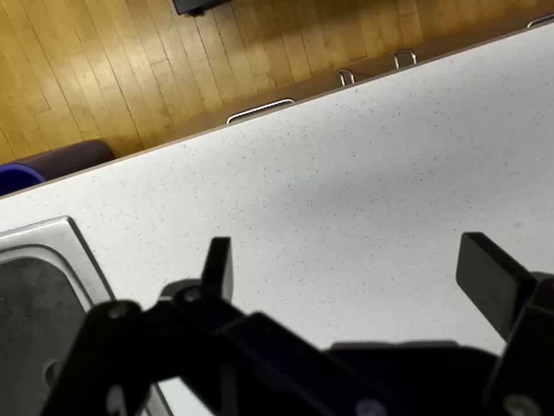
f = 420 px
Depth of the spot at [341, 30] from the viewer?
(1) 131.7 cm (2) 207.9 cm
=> 1
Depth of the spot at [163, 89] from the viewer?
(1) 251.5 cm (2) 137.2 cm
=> 2
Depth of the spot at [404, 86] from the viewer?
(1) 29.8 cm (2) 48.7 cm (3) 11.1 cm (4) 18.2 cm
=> 2
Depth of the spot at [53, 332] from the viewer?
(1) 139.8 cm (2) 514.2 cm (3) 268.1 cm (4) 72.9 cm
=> 4
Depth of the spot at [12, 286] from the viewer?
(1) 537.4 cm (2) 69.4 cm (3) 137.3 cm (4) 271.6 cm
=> 2
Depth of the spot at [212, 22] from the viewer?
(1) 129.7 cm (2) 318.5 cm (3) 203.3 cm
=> 1
